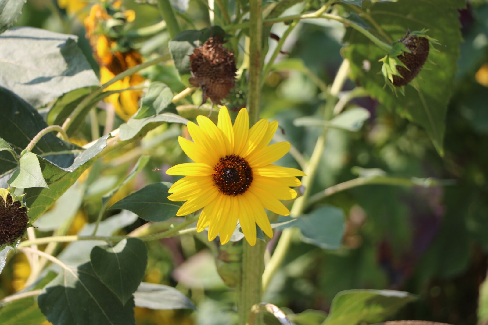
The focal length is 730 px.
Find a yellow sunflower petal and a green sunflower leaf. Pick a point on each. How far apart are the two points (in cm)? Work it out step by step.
Yellow sunflower petal: pixel (247, 220), depth ≈ 46.0 cm
Green sunflower leaf: pixel (150, 203), depth ≈ 48.5 cm
Difference in the image plane ≈ 6.5 cm
Depth difference = 48.5 − 46.0 = 2.5 cm
Total distance = √(difference in the image plane² + depth difference²) = √(6.5² + 2.5²) = 7.0 cm
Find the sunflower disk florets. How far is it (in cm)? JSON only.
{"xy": [213, 69], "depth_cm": 49.7}
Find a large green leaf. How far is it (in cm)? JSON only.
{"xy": [60, 178], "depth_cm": 47.0}
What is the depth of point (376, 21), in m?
0.574
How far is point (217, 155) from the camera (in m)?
0.465
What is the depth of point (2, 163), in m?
0.487
